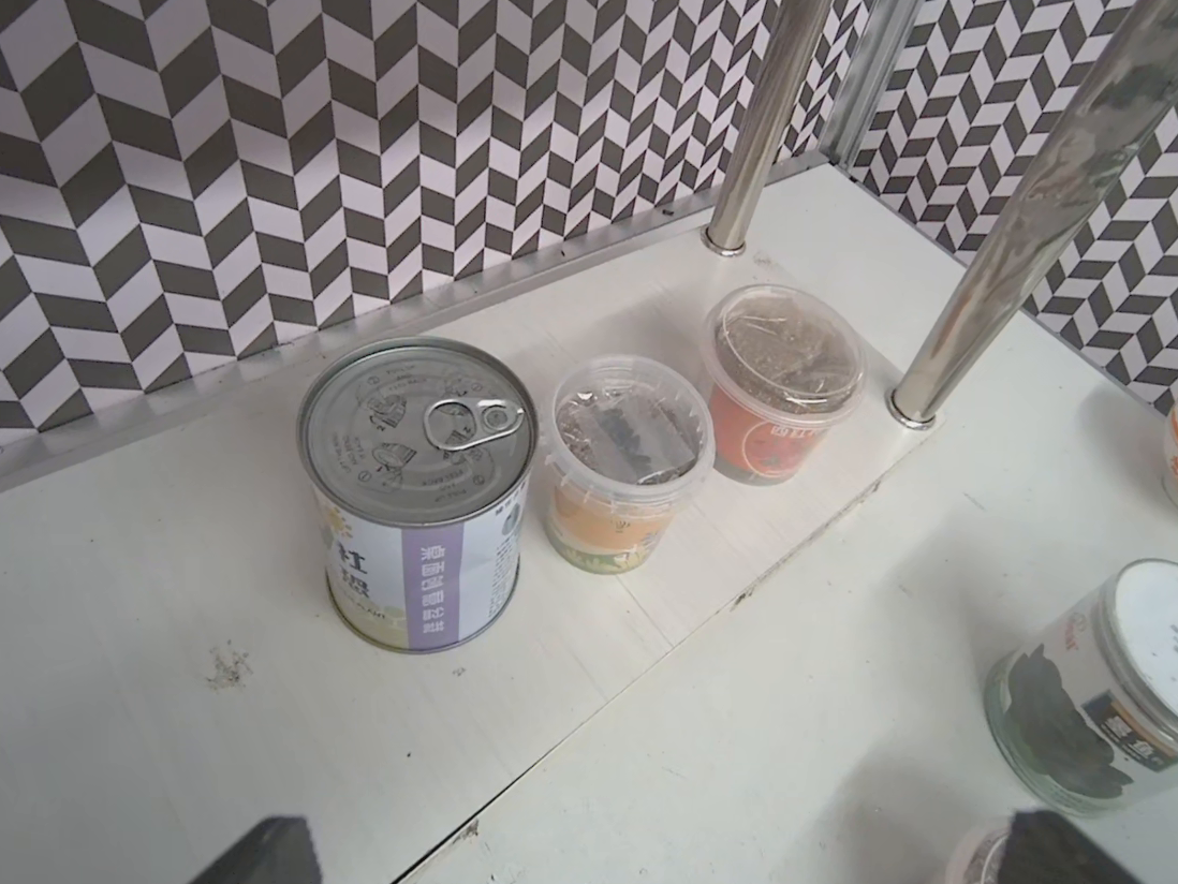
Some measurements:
[INFO] the silver can @ (416, 418) vs the white-lidded jar @ (1146, 695) farther: The white-lidded jar
[INFO] the silver can @ (416, 418) aperture needed: 6.4 cm
[INFO] length estimate for the silver can @ (416, 418): 10.6 cm
